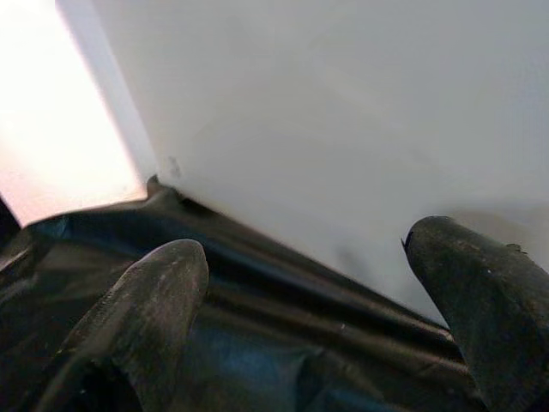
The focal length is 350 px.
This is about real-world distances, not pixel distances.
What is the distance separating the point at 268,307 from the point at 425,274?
199mm

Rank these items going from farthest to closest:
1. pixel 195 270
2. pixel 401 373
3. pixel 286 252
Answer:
pixel 286 252 → pixel 401 373 → pixel 195 270

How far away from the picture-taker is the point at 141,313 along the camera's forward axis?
64 millimetres

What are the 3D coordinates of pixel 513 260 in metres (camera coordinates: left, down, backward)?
(-0.047, 0.011, -0.070)

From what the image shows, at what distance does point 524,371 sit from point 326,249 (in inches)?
9.83

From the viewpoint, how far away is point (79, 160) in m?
0.423

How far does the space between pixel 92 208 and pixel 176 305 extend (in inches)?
14.90

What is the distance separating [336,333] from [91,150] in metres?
0.359

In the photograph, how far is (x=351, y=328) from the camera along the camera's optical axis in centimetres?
25.6

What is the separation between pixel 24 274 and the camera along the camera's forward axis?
0.334m

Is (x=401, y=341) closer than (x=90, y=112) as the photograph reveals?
Yes

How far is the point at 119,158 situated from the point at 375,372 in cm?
38.5

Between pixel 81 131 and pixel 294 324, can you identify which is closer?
pixel 294 324

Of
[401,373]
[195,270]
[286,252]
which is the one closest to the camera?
[195,270]

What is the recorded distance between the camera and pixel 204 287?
100 mm

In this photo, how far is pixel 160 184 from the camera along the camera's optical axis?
0.464 m

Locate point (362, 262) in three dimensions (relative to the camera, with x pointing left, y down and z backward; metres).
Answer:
(-0.068, 0.048, -0.291)

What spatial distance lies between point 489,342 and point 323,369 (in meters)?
0.185

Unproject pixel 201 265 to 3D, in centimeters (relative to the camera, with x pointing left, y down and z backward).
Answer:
(2.1, 1.7, -9.5)

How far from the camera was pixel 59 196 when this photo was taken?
427 mm

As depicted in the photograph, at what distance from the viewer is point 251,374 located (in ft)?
0.771

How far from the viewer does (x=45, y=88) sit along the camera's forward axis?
37.9 cm

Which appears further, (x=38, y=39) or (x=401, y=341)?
(x=38, y=39)
